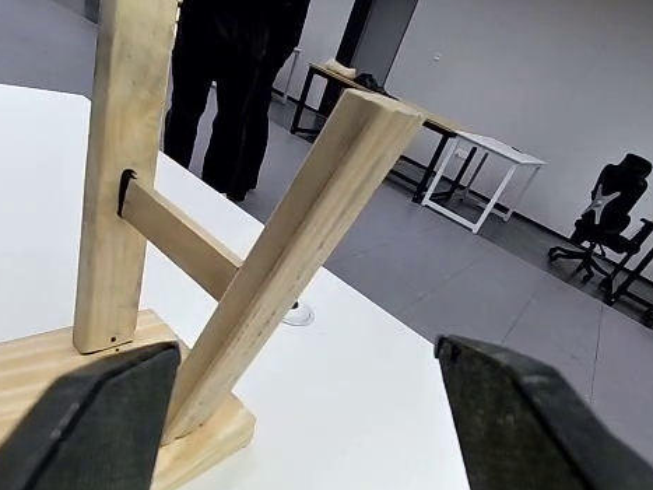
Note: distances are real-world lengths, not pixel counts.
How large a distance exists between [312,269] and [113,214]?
0.117 m

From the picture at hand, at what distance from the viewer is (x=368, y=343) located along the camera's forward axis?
41.5 centimetres

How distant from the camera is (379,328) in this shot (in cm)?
44.2

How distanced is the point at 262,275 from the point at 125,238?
10.8 centimetres

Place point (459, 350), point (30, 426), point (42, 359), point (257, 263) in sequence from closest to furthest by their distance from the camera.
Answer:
point (30, 426) < point (459, 350) < point (257, 263) < point (42, 359)

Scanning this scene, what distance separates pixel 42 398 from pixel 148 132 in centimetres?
18.4

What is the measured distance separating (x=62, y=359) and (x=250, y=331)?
148 mm

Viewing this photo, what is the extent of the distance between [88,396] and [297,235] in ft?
0.357

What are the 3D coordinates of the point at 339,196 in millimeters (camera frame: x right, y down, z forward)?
(5, -17, 160)

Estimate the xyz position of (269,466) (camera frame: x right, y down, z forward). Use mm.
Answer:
(-38, 145, 263)

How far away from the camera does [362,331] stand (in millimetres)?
430

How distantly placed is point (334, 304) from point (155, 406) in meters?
0.373

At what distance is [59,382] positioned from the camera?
0.220 feet

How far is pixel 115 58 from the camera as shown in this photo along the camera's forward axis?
199mm

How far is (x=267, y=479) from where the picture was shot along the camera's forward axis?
0.839 feet

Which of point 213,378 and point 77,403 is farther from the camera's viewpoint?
point 213,378

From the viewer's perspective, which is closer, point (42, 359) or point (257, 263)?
point (257, 263)

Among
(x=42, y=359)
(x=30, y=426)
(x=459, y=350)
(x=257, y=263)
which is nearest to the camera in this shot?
(x=30, y=426)

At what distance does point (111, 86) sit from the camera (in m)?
0.203

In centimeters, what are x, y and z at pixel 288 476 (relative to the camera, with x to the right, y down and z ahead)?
(-2.5, 15.1, 26.2)

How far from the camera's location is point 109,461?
0.217 ft

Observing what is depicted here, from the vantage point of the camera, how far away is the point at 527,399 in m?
0.064

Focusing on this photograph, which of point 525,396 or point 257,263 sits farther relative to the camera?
point 257,263
